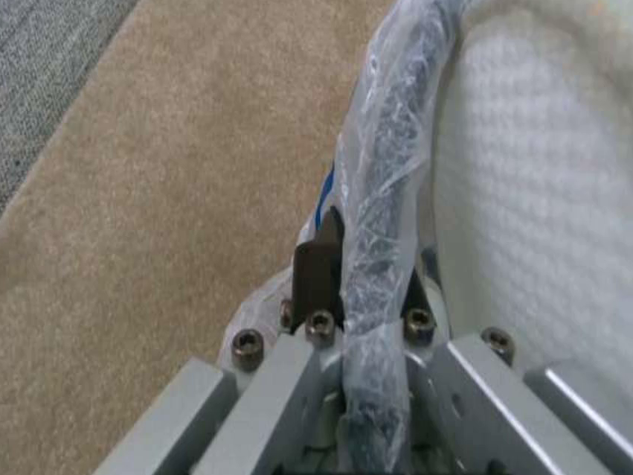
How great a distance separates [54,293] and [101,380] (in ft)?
0.24

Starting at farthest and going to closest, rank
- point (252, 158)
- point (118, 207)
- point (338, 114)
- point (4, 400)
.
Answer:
1. point (338, 114)
2. point (252, 158)
3. point (118, 207)
4. point (4, 400)

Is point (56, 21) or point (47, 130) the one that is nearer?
point (47, 130)

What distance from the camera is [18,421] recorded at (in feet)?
0.87

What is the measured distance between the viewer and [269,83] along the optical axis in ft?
1.42

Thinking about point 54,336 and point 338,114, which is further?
point 338,114

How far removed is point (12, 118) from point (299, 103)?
30.1 cm

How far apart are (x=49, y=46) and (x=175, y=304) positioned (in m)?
0.28

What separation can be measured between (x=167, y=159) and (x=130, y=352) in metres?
0.15

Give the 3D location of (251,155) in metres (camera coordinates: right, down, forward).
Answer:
(-0.071, -0.067, 0.390)

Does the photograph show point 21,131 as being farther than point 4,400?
Yes

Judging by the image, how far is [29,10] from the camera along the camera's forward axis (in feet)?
1.35

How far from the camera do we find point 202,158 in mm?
377

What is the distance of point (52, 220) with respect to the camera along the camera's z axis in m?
0.32

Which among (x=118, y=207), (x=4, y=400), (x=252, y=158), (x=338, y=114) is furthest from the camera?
(x=338, y=114)

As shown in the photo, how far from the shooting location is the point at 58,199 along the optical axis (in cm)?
33.1

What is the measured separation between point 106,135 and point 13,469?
9.16 inches

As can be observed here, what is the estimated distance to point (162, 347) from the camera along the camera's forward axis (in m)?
0.30

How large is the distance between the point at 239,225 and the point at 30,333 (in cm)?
18.4

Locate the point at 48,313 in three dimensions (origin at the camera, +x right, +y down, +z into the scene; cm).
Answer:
(-22.4, 4.8, 29.5)

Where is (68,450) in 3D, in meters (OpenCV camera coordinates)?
(-0.186, 0.120, 0.265)

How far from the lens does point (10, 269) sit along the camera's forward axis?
30.2 cm

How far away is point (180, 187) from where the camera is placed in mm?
360
